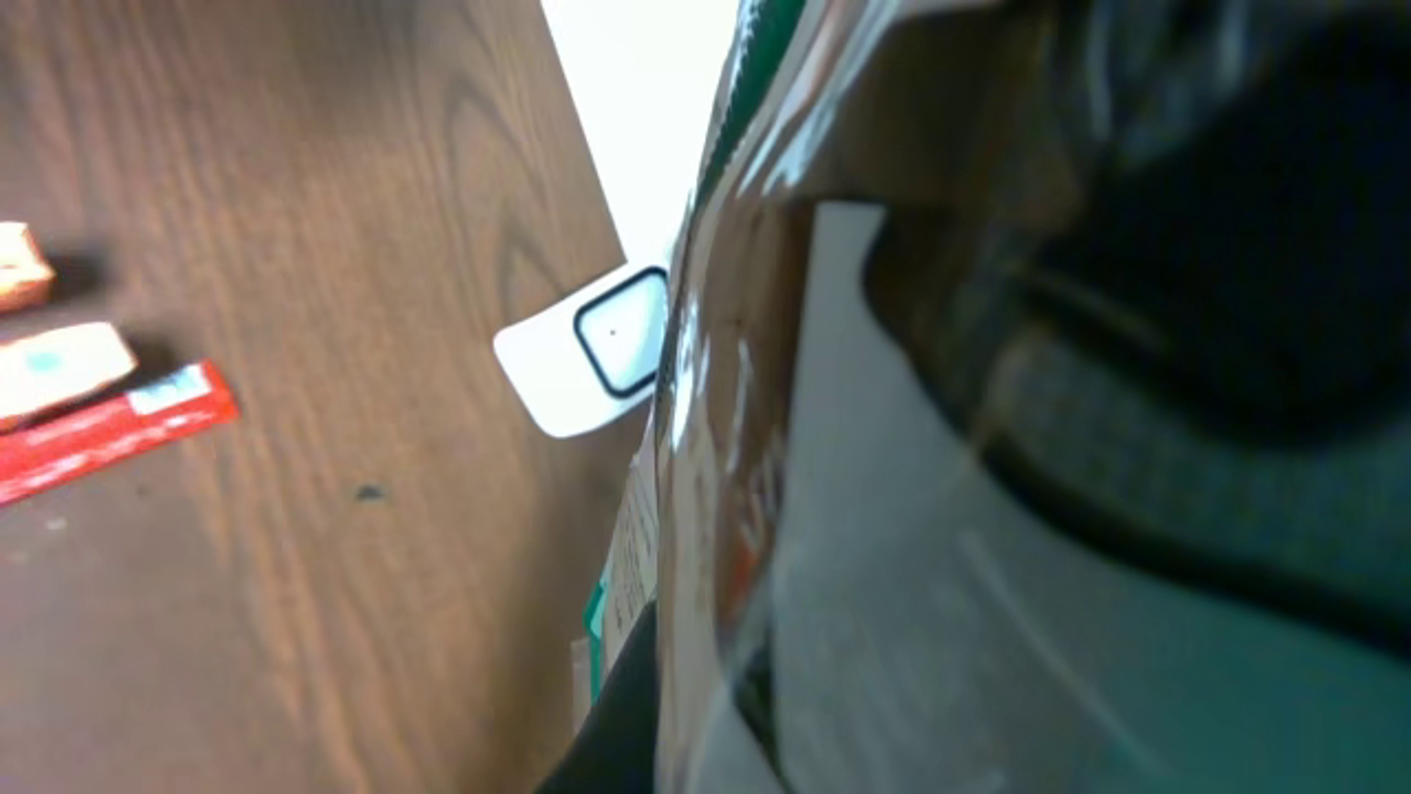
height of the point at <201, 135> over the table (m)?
0.000

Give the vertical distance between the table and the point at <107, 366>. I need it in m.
0.052

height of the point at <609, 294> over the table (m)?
0.074

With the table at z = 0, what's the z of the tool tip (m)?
0.385

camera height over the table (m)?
0.456

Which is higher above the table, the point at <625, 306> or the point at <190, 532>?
point at <625, 306>

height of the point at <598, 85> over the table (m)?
0.025

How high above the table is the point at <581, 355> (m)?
0.063

